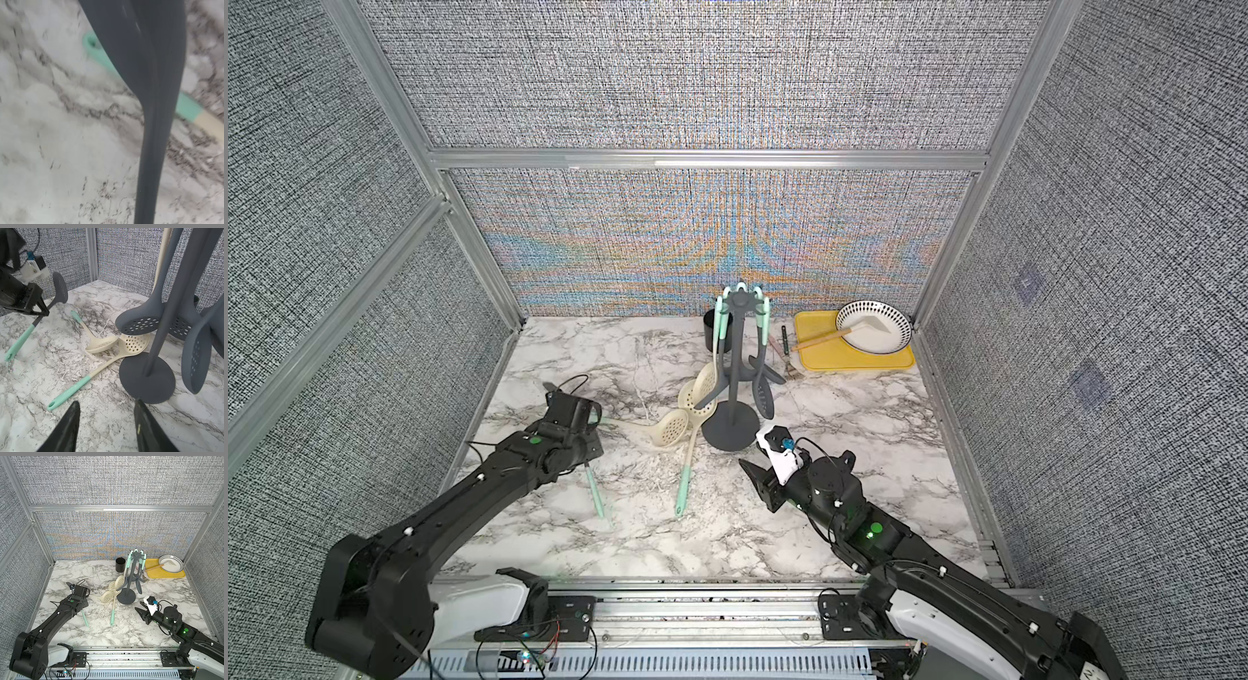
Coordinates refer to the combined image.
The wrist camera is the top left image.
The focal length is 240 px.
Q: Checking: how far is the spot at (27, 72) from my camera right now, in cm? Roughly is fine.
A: 20
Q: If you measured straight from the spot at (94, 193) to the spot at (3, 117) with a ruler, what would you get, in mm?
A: 87
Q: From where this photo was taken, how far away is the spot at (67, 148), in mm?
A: 181
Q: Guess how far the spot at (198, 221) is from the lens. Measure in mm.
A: 165
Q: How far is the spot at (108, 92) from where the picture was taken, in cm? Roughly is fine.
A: 19
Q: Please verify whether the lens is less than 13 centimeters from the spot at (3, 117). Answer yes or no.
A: No.
